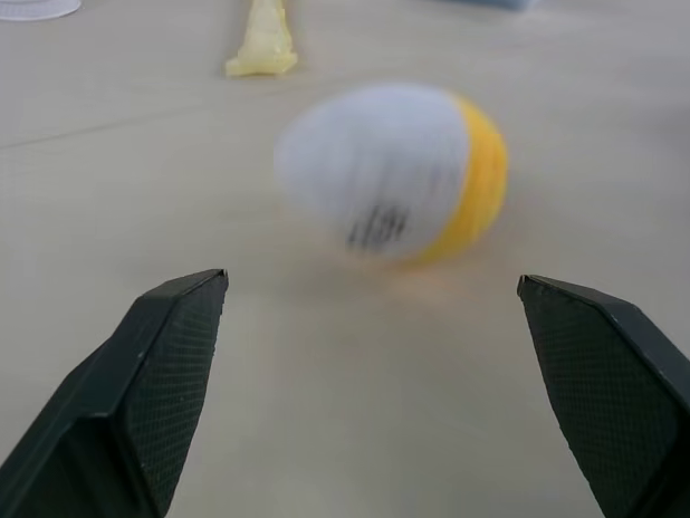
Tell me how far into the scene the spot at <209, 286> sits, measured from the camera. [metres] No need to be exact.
0.09 metres
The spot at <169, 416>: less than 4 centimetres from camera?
no
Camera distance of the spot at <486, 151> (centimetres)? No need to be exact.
15 centimetres
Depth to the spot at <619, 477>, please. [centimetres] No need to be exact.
7 centimetres
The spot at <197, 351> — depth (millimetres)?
84 millimetres
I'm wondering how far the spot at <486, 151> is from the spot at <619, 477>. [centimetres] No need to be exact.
11 centimetres
